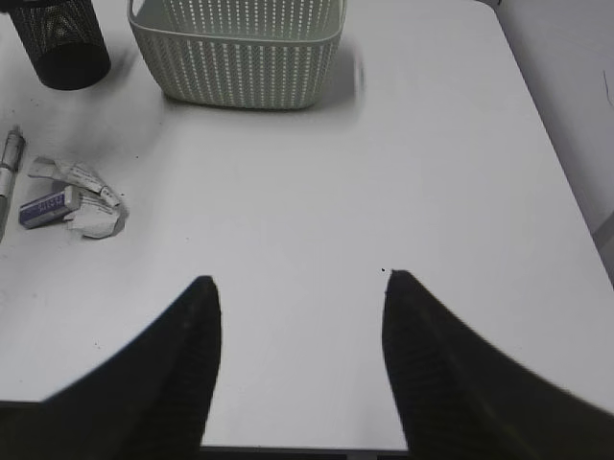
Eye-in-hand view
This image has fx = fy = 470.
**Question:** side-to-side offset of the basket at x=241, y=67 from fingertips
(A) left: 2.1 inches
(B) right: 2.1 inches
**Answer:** (A)

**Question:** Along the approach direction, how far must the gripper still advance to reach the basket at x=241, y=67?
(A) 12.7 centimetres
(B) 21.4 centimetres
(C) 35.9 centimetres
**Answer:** (C)

